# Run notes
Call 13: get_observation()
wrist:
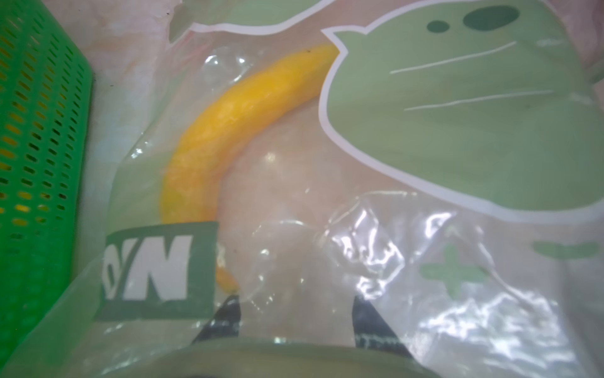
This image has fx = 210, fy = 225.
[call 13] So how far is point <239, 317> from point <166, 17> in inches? 10.6 inches
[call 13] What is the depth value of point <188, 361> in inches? 2.5 inches
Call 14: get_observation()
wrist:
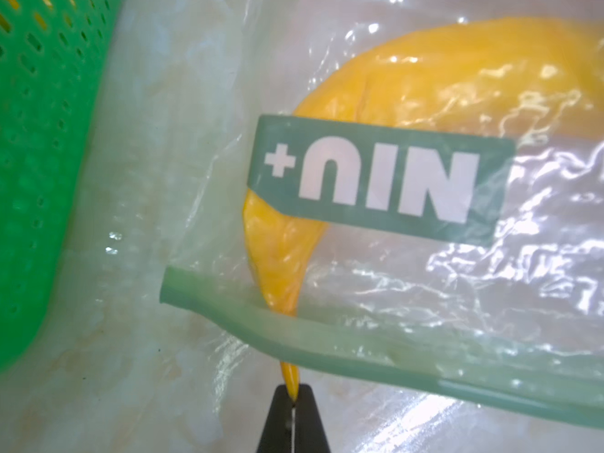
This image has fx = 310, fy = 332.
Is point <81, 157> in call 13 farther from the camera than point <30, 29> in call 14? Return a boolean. true
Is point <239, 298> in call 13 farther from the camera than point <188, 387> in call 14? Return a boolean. false
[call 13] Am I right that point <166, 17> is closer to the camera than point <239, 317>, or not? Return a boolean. false
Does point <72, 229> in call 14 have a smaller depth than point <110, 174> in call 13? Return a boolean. true
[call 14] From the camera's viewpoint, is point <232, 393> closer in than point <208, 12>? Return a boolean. true
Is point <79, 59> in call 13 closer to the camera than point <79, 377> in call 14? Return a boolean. false
